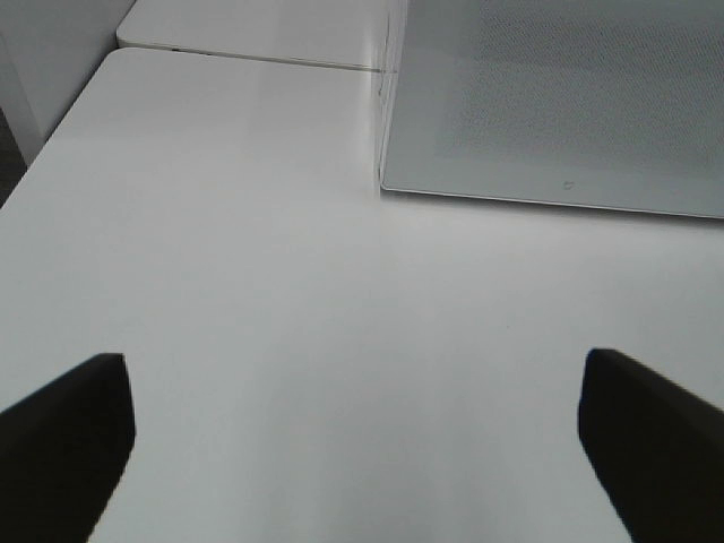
The depth of pixel column 533, row 506 is 351 mm.
Pixel column 635, row 376 has a depth from the camera of 104 mm.
Along the optical axis, pixel column 360, row 241 is offset behind pixel column 101, row 368 by 385 mm.
